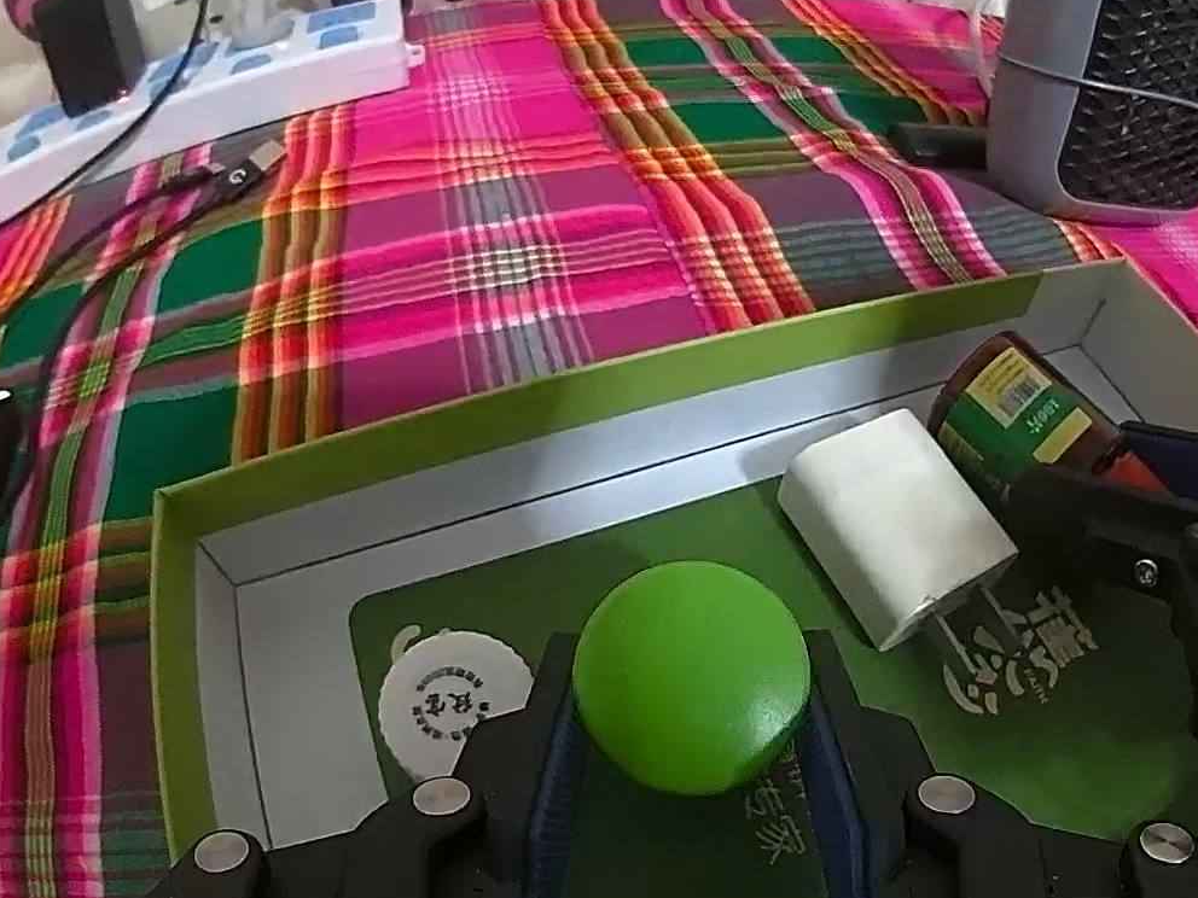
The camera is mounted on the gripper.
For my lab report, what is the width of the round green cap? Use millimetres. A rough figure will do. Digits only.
32
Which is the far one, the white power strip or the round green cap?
white power strip
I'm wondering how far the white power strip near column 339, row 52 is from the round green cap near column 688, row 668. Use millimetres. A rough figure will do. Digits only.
292
